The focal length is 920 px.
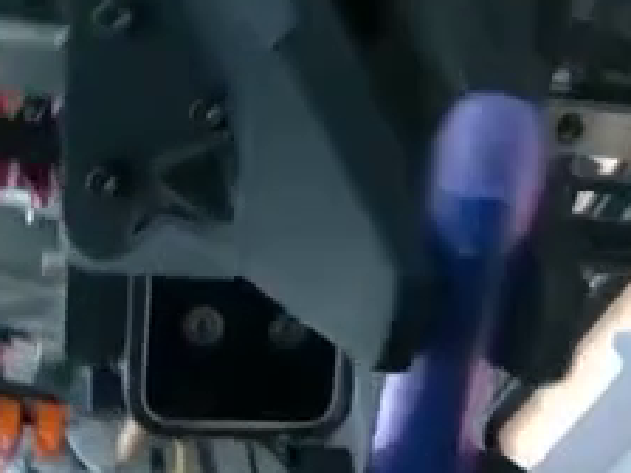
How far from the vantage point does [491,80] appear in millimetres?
104

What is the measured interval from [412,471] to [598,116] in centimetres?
9.4

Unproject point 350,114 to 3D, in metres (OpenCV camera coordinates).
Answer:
(0.004, -0.013, 0.099)

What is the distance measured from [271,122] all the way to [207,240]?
2.7cm

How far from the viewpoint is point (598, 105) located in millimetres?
165

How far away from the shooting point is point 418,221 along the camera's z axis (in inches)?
3.48

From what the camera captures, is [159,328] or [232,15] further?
[159,328]

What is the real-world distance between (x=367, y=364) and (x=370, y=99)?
2.9 centimetres

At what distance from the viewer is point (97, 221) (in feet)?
0.45

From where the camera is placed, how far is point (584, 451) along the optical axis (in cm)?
61.0

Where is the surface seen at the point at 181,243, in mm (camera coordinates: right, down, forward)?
(-20, 1, 137)

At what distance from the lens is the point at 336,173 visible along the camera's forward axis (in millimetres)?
95

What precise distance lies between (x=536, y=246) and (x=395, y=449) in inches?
1.00

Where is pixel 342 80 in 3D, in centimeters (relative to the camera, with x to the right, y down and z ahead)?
(0.3, -1.7, 10.2)

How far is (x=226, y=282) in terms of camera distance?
0.19 m

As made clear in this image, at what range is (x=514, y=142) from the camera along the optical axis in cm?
8.5

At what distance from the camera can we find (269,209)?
4.32 inches

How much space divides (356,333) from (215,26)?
49 millimetres

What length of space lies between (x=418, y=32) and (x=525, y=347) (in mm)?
50
